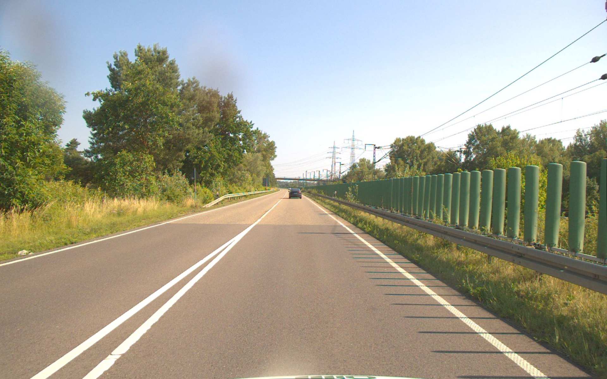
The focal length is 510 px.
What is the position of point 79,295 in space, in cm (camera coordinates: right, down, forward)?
(-324, 147, 721)

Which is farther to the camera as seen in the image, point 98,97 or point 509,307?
point 98,97

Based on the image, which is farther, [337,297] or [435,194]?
[435,194]

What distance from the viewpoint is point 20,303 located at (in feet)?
21.8

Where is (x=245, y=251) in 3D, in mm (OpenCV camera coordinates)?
(-1521, 1487, 12263)

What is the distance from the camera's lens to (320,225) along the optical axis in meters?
20.1

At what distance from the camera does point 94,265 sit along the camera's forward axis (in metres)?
9.78

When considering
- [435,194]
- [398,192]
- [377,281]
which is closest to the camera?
[377,281]

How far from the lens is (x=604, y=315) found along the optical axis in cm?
586

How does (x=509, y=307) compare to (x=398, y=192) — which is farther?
(x=398, y=192)

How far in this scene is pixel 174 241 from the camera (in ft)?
46.9

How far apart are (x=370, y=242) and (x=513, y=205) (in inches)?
231

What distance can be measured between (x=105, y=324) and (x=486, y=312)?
4.55 m

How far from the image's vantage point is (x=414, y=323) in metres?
5.91

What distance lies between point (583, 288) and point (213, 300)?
4.95m

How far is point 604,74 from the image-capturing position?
2081 cm

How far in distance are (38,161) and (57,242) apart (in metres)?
5.44

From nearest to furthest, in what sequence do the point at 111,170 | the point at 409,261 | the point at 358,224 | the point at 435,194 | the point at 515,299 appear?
the point at 515,299, the point at 409,261, the point at 435,194, the point at 358,224, the point at 111,170

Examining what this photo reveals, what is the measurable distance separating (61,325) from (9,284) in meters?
2.92

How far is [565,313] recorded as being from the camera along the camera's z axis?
5990mm

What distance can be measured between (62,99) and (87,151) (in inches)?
703

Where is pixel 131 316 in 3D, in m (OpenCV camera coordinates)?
(-2.19, 1.54, 6.32)

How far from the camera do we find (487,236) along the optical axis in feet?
30.4
